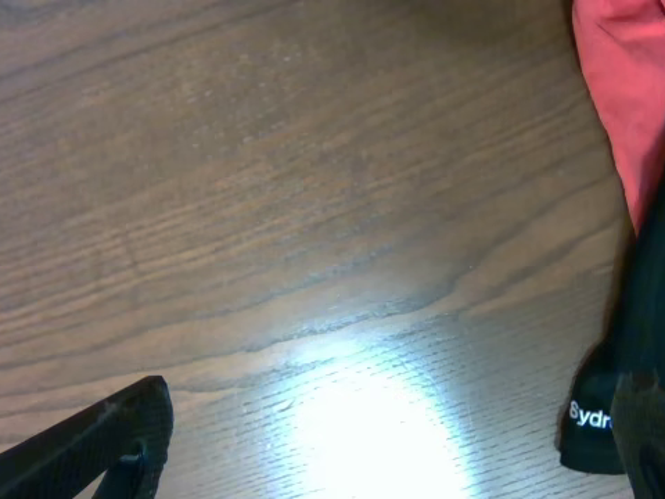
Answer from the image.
- To center the red-orange cloth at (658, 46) on the gripper's axis, what sideways and vertical motion is required? I need it in mm. Format: JSON Use signs: + is right and down.
- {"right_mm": 134, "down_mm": -70}
- Estimate the left/right move needed to align the gripper with the white logo. I need it in mm. Format: JSON Use signs: + is right.
- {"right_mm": 116}
- Forward distance along the approach axis, fingertips to the white logo? I need it in mm. Format: JSON
- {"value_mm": 117}
